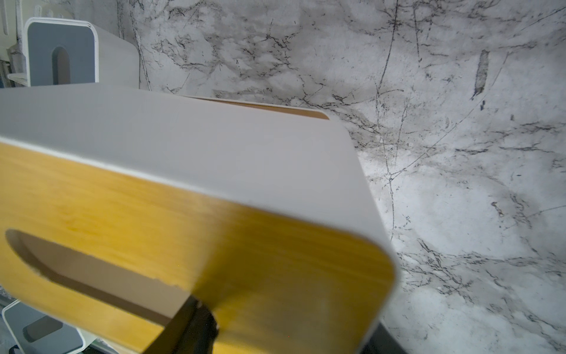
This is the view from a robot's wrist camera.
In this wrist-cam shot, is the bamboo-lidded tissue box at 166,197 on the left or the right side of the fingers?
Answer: The bamboo-lidded tissue box? left.
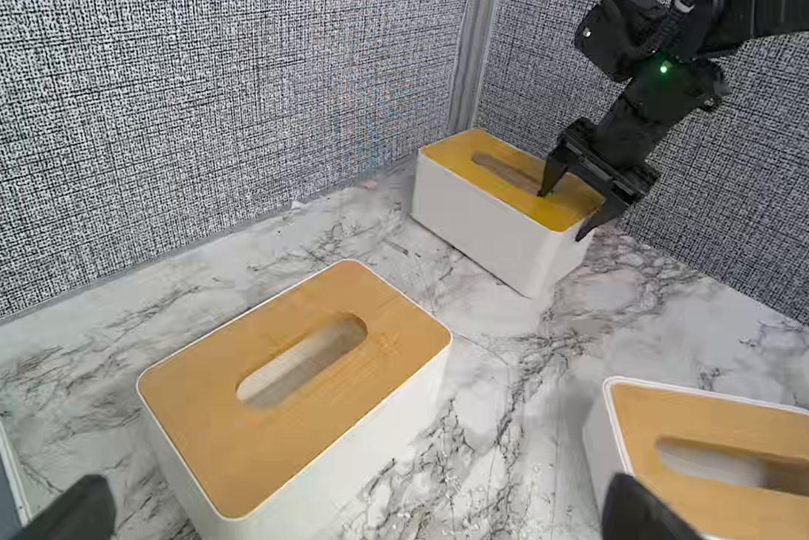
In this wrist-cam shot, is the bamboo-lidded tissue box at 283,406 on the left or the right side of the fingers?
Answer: The bamboo-lidded tissue box at 283,406? left.
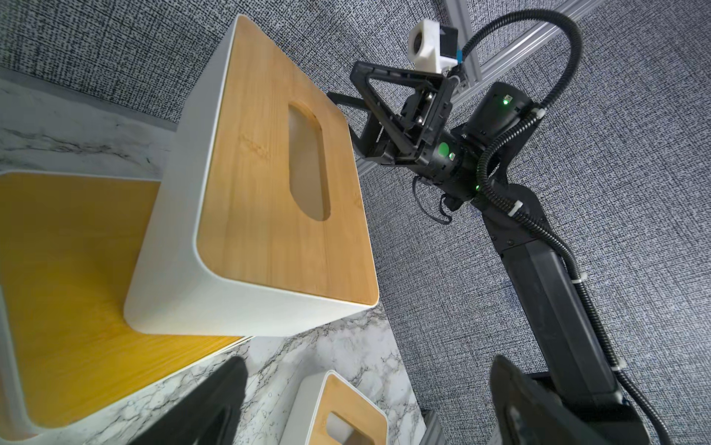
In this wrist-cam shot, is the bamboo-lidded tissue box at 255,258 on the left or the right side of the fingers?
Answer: The bamboo-lidded tissue box? left.
